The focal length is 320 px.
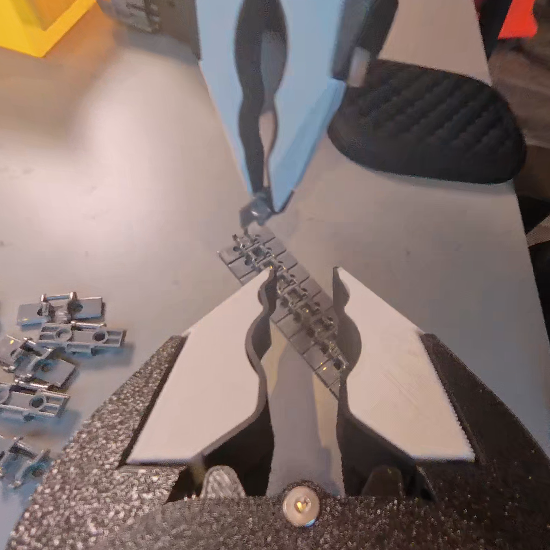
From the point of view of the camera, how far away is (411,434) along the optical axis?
0.06m

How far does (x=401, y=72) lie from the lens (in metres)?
0.30

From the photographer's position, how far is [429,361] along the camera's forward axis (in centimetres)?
8.0

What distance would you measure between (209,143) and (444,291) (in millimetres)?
204

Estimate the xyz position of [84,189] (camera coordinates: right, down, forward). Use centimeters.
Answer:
(-11.8, -5.1, 22.4)

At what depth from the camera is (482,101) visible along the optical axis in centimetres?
28.9

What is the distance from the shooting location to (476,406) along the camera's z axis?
0.216ft

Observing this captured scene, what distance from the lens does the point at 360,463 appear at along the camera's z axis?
2.73 inches

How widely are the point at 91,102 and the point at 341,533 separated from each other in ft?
1.01

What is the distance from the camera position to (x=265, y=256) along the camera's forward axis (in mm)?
210

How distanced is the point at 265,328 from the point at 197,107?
23.0 centimetres

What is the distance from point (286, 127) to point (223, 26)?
4.4 cm

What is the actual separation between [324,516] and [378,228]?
0.693 feet

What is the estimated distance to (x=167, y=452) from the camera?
6.3 centimetres

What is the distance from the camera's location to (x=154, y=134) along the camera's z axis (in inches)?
10.02

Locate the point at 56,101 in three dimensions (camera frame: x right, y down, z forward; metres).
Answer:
(-0.152, -0.120, 0.259)

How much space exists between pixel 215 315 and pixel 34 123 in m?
0.23

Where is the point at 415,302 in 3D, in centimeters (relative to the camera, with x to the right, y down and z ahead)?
(9.6, 2.0, 20.5)
